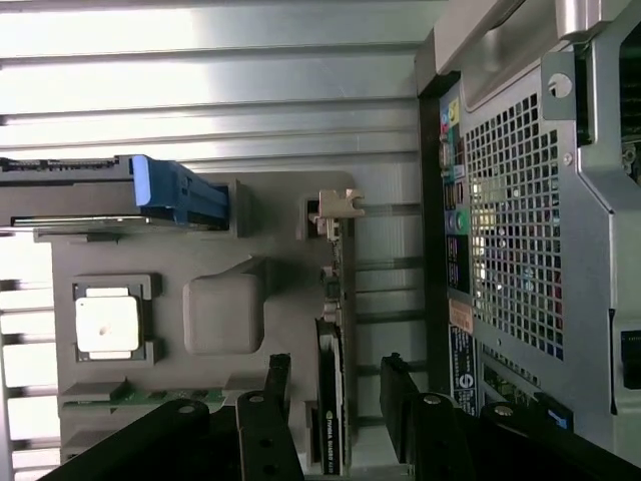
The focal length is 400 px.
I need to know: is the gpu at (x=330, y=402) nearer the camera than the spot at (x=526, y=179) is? nope
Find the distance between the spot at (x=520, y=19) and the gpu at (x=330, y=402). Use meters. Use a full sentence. The straight-line distance between the spot at (x=520, y=19) and the gpu at (x=330, y=402) is 0.211 meters.
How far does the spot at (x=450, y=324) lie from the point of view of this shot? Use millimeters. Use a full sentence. The distance between the lens and the spot at (x=450, y=324) is 279 millimeters.
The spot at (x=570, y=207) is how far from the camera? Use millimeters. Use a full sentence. In camera coordinates, the spot at (x=570, y=207) has a depth of 145 millimeters.
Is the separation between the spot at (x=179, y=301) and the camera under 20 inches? yep
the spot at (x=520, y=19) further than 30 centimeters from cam nope
